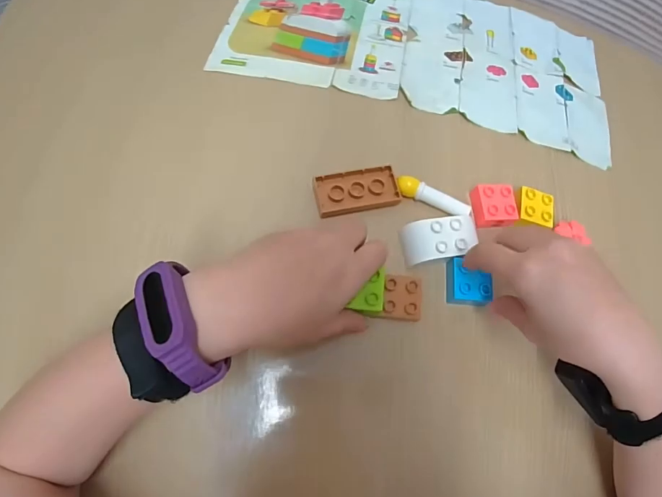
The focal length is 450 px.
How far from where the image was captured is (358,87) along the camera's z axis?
384mm

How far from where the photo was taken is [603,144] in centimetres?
39.8

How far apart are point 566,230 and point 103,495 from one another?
1.403 feet

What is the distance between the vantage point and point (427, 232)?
0.328m

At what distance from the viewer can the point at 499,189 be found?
34.4 centimetres

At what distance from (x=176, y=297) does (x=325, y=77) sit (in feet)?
0.846

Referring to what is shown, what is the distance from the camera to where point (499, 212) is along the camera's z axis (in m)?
0.337

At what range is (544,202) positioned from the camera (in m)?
0.344

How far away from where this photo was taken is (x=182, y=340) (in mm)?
196

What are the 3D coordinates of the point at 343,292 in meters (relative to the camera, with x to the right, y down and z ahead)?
(0.007, 0.025, 0.256)

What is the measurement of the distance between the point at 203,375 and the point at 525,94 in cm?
39.3

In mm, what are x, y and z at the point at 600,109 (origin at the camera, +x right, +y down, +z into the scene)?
(292, -166, 413)

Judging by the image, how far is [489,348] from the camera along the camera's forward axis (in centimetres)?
32.6

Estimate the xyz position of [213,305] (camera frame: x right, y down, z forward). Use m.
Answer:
(-0.061, 0.028, 0.223)

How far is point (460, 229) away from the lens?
32.8 cm

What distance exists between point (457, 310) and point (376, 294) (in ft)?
0.261
